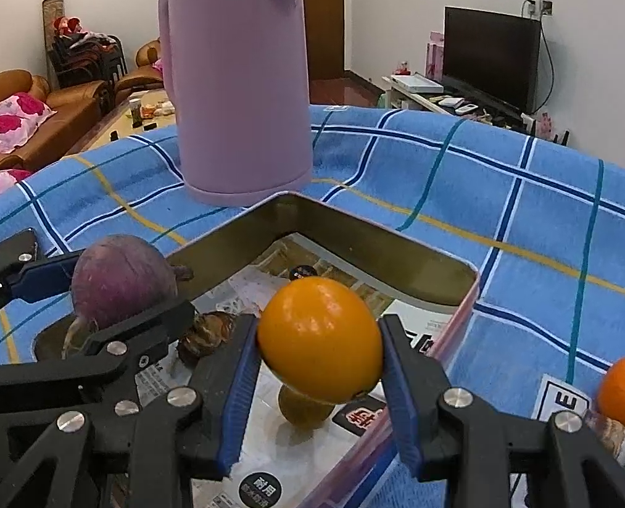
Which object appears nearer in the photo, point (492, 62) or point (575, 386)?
point (575, 386)

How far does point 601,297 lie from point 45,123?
301.6 centimetres

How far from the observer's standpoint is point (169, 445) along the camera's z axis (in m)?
0.064

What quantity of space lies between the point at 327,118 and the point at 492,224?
0.788ft

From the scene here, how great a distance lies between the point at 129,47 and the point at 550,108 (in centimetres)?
409.6

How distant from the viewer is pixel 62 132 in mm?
2050

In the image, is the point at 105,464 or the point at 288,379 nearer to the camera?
the point at 105,464

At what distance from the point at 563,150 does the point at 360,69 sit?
3928 mm

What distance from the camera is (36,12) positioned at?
8.789ft

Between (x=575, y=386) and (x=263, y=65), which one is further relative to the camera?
(x=263, y=65)

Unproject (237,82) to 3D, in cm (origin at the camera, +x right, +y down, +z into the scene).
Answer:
(-6.2, -14.0, 28.5)

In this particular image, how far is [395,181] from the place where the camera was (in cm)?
35.3

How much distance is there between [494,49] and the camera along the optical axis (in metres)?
1.498

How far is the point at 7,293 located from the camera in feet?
0.419

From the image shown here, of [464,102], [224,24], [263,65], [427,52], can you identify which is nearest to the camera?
[224,24]

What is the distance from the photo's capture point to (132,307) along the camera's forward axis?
0.450 ft

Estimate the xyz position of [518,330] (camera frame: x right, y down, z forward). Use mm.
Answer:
(130, 51, 212)

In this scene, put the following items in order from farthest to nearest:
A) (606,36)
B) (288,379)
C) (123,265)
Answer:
(606,36) → (123,265) → (288,379)

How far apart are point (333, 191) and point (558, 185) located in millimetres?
213

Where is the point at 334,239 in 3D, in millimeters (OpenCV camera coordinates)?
(15, -10, 263)

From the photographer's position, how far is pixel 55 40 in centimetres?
279.2

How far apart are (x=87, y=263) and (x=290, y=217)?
162mm

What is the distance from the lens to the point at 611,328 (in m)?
0.203
